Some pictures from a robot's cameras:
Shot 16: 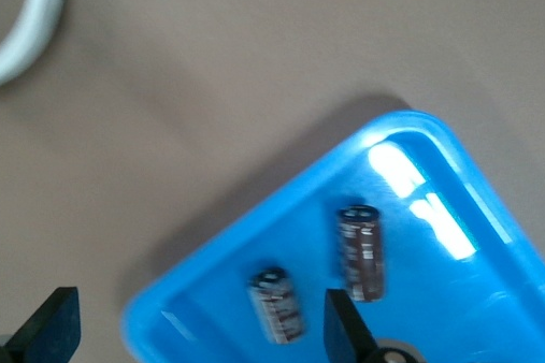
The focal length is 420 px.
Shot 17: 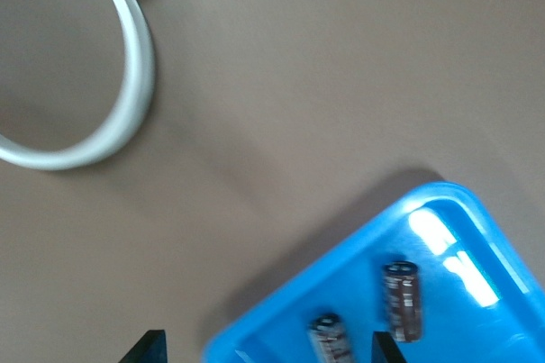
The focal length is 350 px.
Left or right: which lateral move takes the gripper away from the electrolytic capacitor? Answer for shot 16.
left
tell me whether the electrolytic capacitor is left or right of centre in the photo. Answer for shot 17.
right
